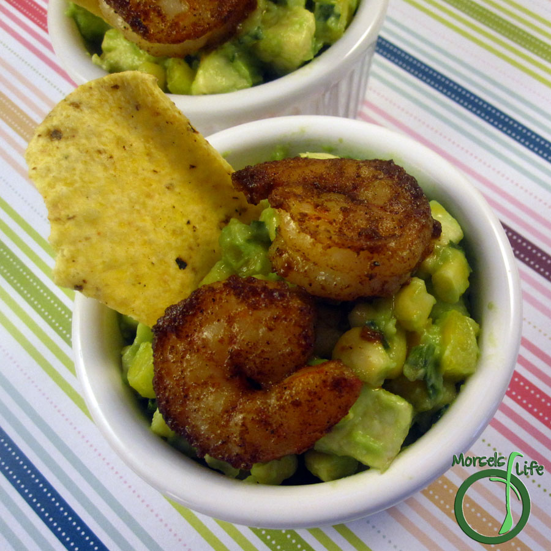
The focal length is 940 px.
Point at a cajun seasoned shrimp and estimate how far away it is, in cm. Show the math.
Pixel: (247, 373)
Endpoints: (164, 316), (329, 428)
Span in the image = sqrt((329 - 164)^2 + (428 - 316)^2) = 199 px
Real span: about 3.7 cm
Depth = focal length * real span / span in the image = 940 * 3.7 / 199 = 17.5 cm
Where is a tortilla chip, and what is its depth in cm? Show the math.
Pixel: (130, 194)
Endpoints: (93, 81), (167, 305)
Span in the image = sqrt((167 - 93)^2 + (305 - 81)^2) = 236 px
Real span: about 4.8 cm
Depth = focal length * real span / span in the image = 940 * 4.8 / 236 = 19.1 cm
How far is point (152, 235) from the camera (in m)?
0.192
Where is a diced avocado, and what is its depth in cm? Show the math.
Pixel: (370, 429)
Endpoints: (324, 452), (409, 403)
Span in the image = sqrt((409 - 324)^2 + (452 - 403)^2) = 98 px
Real span: about 1.9 cm
Depth = focal length * real span / span in the image = 940 * 1.9 / 98 = 18.2 cm
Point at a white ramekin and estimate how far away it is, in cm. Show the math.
Pixel: (367, 483)
Endpoints: (155, 487), (492, 214)
Span in the image = sqrt((492 - 155)^2 + (487 - 214)^2) = 434 px
Real span: about 8.6 cm
Depth = focal length * real span / span in the image = 940 * 8.6 / 434 = 18.6 cm
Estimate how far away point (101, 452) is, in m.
0.240
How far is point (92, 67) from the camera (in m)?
0.251
